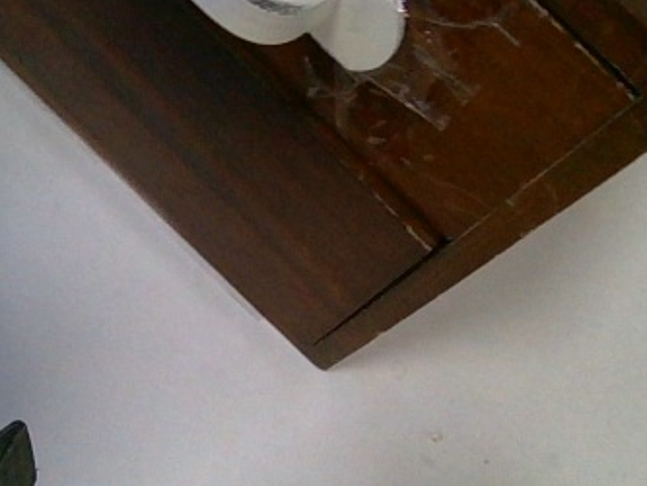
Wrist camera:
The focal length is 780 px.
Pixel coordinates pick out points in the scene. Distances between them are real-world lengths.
The spot at pixel (280, 148) and the spot at pixel (494, 82): distance?
Answer:
3.3 inches
quick check: the spot at pixel (59, 286) or the spot at pixel (280, 148) closer to cam?
Answer:
the spot at pixel (280, 148)
How far away does the spot at pixel (230, 453) sit from the point where this was shot?
Answer:
12.5 inches
checking depth order, the spot at pixel (154, 341) or the spot at pixel (511, 92) nearer the camera?
Answer:
the spot at pixel (511, 92)
which one is more distant the spot at pixel (16, 271) or the spot at pixel (494, 82)
Answer:
the spot at pixel (16, 271)
